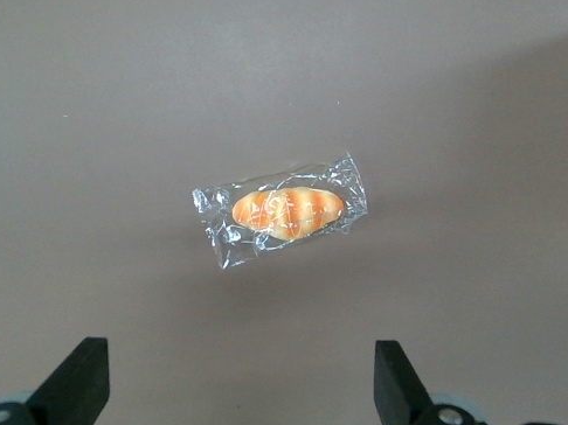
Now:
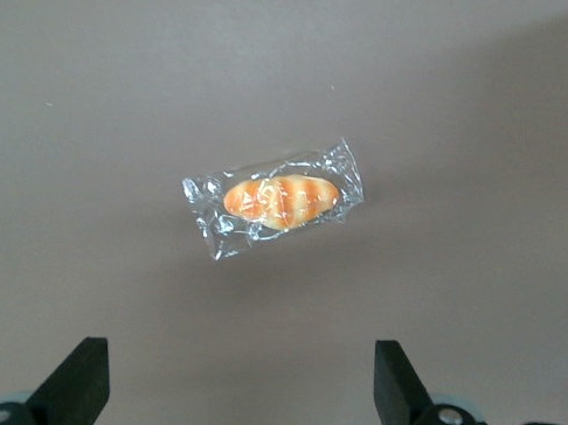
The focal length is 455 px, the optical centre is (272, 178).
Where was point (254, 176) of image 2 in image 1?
[261, 188]
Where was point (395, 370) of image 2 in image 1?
on the gripper
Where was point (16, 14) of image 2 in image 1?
[36, 30]
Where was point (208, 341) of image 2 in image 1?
[214, 349]
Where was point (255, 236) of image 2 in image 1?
[262, 246]
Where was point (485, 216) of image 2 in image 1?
[486, 229]
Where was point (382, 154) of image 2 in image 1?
[386, 168]
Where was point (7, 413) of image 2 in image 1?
on the gripper
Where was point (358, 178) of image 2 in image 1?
[362, 190]
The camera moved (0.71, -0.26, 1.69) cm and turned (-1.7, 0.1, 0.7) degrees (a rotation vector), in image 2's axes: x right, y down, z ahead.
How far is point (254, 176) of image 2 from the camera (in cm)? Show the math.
In image 1: (261, 188)
Lens distortion: small
Without the rotation = (261, 188) rotated by (1.7, -0.1, -0.7) degrees = (260, 175)
Disparity in x = 260 - 254 = 6 px, too small to triangulate
Depth by eye ~ 53.8 cm
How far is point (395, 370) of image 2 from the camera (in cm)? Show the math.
In image 1: it moves with the camera, so can't triangulate
Depth by eye ~ 12.2 cm
